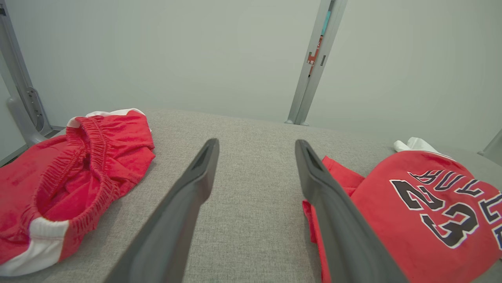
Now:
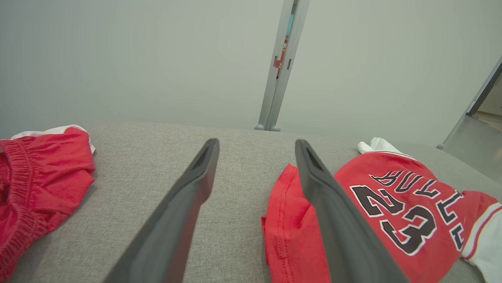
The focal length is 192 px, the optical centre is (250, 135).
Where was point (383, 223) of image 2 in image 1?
[423, 216]
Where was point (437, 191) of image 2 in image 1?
[480, 190]
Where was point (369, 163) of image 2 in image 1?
[407, 160]
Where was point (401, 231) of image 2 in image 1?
[441, 226]
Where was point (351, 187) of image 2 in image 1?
[391, 180]
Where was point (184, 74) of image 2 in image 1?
[220, 68]
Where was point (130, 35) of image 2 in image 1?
[173, 30]
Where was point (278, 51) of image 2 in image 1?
[313, 47]
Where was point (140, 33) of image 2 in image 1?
[183, 28]
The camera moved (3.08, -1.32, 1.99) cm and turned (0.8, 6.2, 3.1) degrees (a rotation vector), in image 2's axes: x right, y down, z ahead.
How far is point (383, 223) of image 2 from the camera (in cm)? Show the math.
Same point in image 1: (423, 216)
Lens distortion: too large to triangulate
Estimated depth: about 21.6 cm
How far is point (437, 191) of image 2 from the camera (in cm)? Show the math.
Same point in image 1: (480, 190)
Lens distortion: too large to triangulate
Estimated depth: about 23.8 cm
